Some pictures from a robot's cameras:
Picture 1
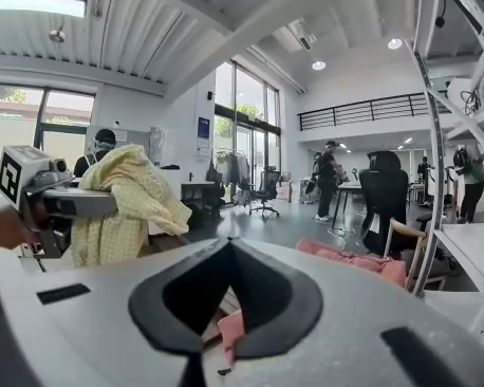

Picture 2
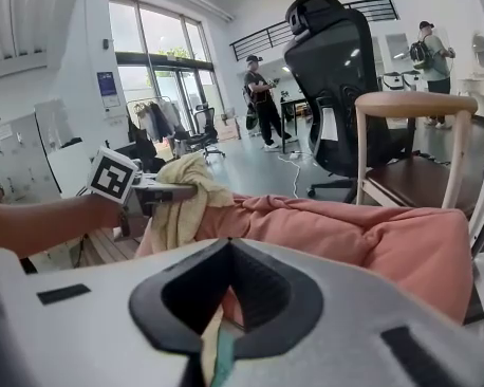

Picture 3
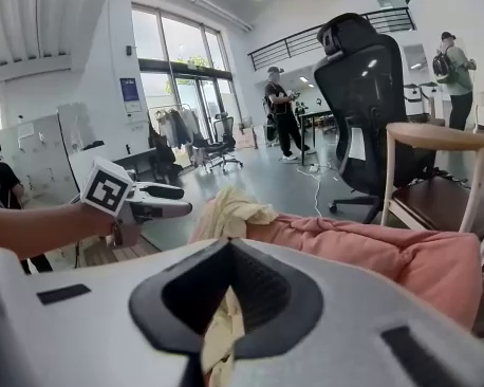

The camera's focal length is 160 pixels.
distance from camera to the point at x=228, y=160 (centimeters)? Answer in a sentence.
The range from the camera to the point at x=228, y=160 is 323 centimeters.
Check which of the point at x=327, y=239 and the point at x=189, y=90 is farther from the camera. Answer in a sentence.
In terms of distance to the camera, between the point at x=327, y=239 and the point at x=189, y=90 the larger belongs to the point at x=189, y=90.
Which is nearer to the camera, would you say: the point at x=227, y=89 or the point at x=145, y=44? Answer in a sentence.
Between the point at x=227, y=89 and the point at x=145, y=44, the one closer to the camera is the point at x=145, y=44.
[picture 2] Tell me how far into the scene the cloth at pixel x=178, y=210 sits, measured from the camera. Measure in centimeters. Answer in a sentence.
Along the camera's viewing axis, the cloth at pixel x=178, y=210 is 31 centimeters out.
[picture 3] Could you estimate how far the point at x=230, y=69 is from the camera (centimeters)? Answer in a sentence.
The estimated depth of the point at x=230, y=69 from the camera is 457 centimeters.
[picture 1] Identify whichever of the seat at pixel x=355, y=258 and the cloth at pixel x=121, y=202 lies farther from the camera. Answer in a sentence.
Looking at the seat at pixel x=355, y=258 and the cloth at pixel x=121, y=202, the one further back is the seat.
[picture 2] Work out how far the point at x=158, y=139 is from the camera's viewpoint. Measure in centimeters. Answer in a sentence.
By my estimate, the point at x=158, y=139 is 281 centimeters from the camera.
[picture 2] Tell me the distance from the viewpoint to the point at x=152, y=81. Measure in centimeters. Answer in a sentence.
The z-distance from the camera to the point at x=152, y=81 is 283 centimeters.
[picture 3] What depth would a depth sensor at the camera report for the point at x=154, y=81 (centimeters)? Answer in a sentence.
Seen from the camera, the point at x=154, y=81 lies at a depth of 275 centimeters.
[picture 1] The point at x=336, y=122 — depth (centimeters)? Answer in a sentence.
The distance between the lens and the point at x=336, y=122 is 562 centimeters.
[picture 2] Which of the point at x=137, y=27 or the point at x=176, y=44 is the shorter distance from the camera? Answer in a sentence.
Between the point at x=137, y=27 and the point at x=176, y=44, the one that comes first in depth is the point at x=137, y=27.
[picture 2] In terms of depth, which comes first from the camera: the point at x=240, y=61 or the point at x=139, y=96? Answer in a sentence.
The nearer to the camera, of the point at x=240, y=61 and the point at x=139, y=96, is the point at x=139, y=96.
